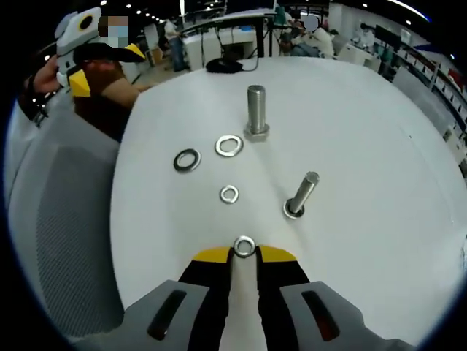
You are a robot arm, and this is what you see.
Judging by the image, how wide do you think the small washer at (228, 153) is? Report lengths in millimetres. Leave out the unit.
34
